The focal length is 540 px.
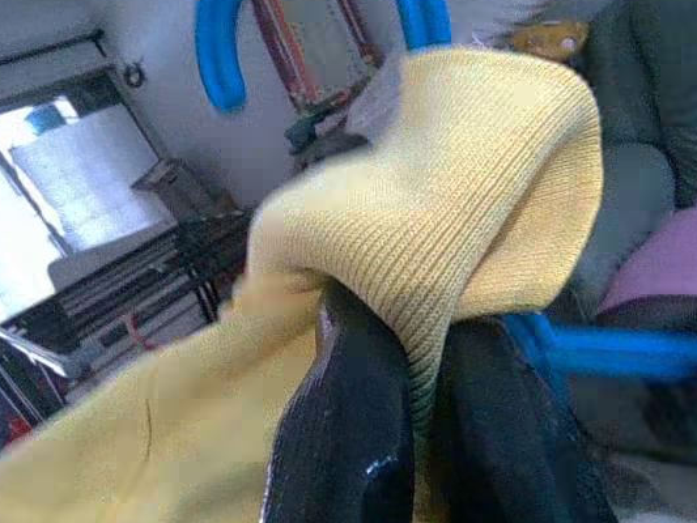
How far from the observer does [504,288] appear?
2.99 inches

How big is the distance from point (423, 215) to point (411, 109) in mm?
25

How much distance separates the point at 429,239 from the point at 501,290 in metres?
0.015

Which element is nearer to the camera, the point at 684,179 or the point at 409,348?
the point at 409,348

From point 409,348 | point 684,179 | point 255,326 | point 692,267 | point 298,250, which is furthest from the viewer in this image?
point 684,179

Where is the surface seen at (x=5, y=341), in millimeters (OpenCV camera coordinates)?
(-613, 145, 961)

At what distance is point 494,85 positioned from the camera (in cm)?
8.1

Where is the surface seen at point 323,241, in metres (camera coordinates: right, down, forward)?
(-0.004, -0.003, 0.079)

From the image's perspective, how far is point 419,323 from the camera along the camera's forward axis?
67 mm

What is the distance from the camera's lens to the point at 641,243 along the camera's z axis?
0.986 meters

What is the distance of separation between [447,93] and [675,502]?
1.106m

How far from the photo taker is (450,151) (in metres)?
0.078

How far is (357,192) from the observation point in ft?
0.273

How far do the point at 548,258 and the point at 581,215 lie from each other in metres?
0.011

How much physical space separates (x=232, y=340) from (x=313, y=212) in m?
0.046

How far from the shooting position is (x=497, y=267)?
7.7cm

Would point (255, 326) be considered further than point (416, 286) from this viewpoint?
Yes

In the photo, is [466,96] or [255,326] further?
[255,326]

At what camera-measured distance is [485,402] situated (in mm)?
60

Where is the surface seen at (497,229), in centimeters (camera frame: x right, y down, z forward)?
(2.2, -0.5, 7.5)

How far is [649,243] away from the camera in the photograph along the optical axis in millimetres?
953

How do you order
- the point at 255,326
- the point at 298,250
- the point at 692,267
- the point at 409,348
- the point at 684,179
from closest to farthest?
the point at 409,348 → the point at 298,250 → the point at 255,326 → the point at 692,267 → the point at 684,179
